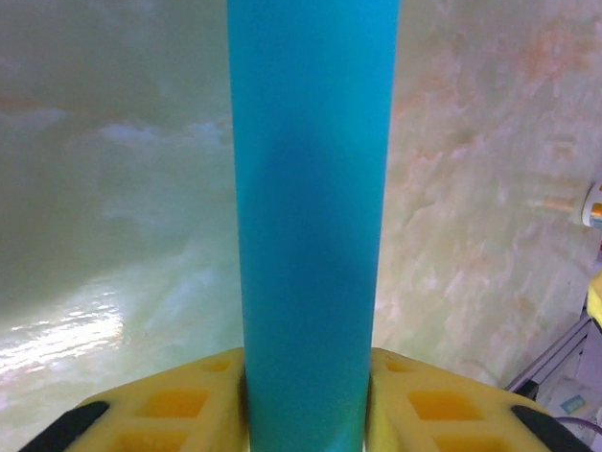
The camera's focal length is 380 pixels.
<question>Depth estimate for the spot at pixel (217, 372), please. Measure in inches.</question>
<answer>3</answer>
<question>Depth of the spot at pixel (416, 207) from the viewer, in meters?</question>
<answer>0.20</answer>
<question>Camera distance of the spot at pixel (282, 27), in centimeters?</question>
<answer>5</answer>
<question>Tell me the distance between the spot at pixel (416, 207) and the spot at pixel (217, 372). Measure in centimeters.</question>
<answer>16</answer>
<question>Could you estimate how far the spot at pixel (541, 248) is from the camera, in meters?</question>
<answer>0.35</answer>
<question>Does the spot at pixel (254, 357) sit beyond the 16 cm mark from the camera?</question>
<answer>no</answer>
